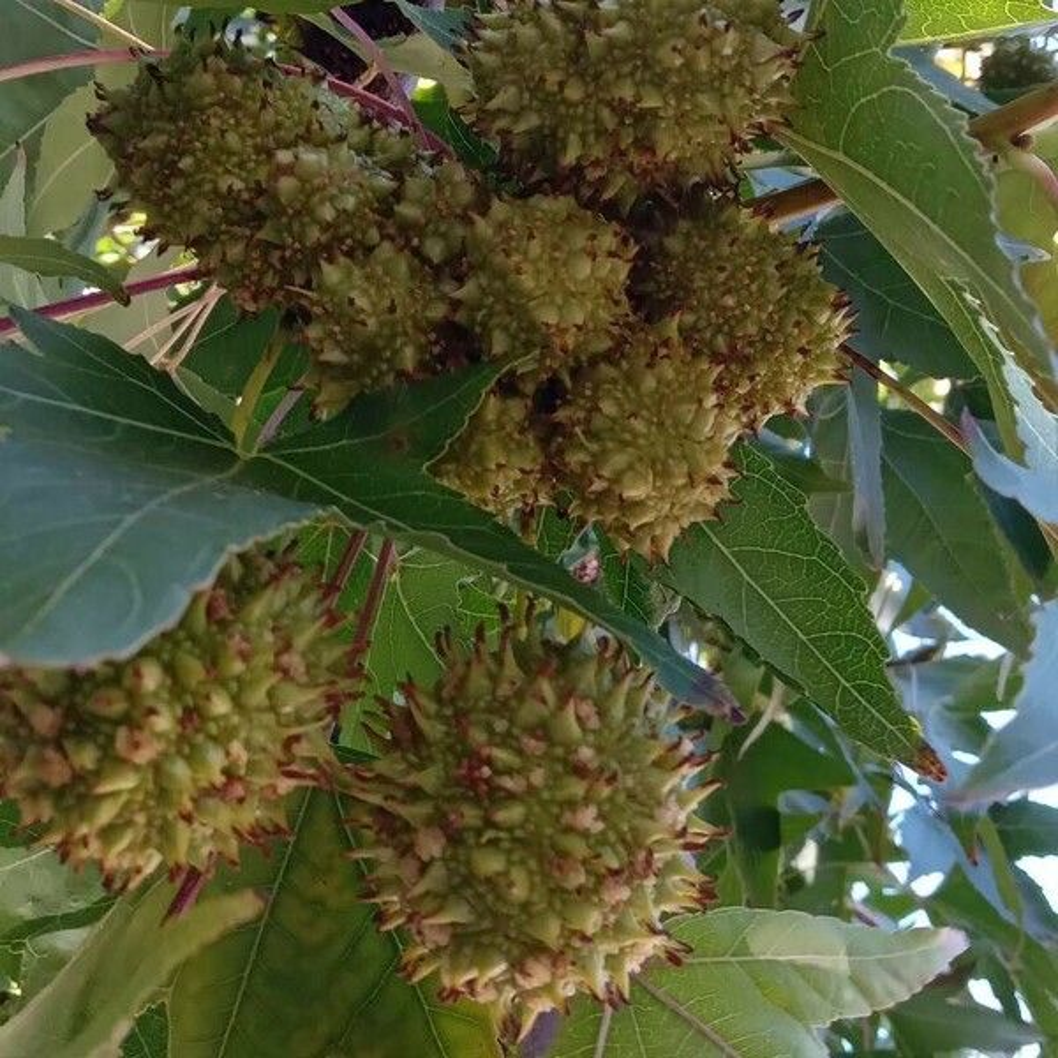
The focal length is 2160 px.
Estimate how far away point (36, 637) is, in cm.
14.9
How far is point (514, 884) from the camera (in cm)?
17.7
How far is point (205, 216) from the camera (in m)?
0.20
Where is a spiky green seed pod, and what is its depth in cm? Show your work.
Location: (533, 822)
Endpoints: (519, 1034), (533, 621)
Apparent span = sqrt((533 - 519)^2 + (1034 - 621)^2) = 413 px
Actual span ≈ 3.5 cm
Distance from the camera = focal length * actual span / apparent span = 2160 * 3.5 / 413 = 18.3 cm
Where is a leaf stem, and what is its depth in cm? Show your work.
Location: (908, 399)
Endpoints: (841, 346), (968, 447)
Apparent span = sqrt((968 - 841)^2 + (447 - 346)^2) = 162 px
Actual span ≈ 1.7 cm
Distance from the camera = focal length * actual span / apparent span = 2160 * 1.7 / 162 = 22.7 cm
